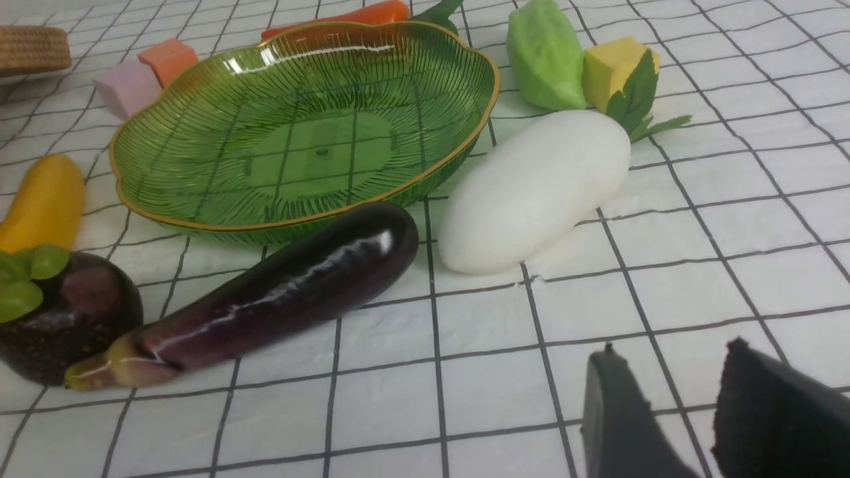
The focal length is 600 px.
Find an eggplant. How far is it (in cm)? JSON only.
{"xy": [279, 292], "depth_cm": 27.8}
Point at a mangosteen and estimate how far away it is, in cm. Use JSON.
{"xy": [66, 319], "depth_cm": 26.7}
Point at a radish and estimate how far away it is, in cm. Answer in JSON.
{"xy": [531, 192], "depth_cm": 29.5}
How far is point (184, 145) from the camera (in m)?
0.437
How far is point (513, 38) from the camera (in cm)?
42.3
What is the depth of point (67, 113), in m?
0.523
